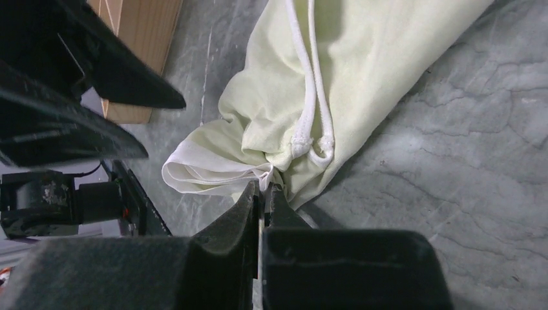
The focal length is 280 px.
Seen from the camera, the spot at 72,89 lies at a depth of 19.4cm.
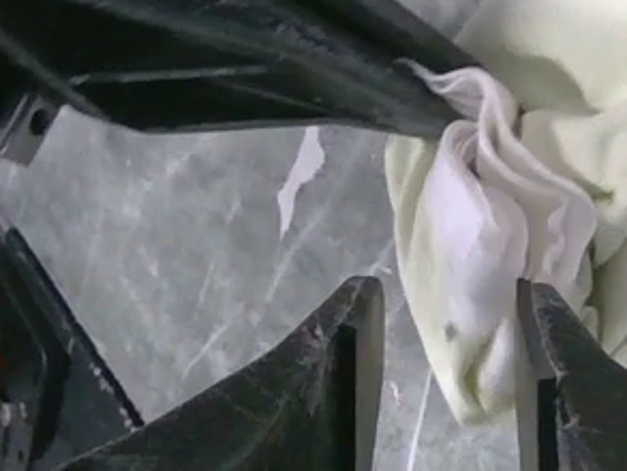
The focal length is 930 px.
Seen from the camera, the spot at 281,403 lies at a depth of 9.7cm.
